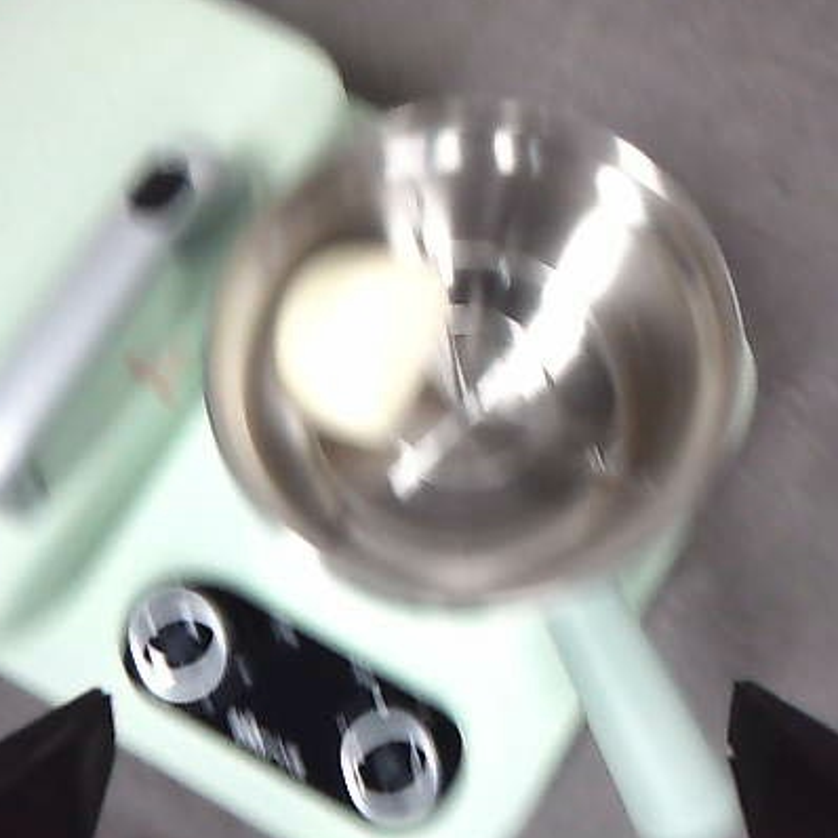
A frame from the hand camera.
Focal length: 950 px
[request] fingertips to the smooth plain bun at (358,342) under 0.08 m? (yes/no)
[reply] no
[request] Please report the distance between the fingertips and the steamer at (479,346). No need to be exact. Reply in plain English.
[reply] The separation between the fingertips and the steamer at (479,346) measures 21 cm.
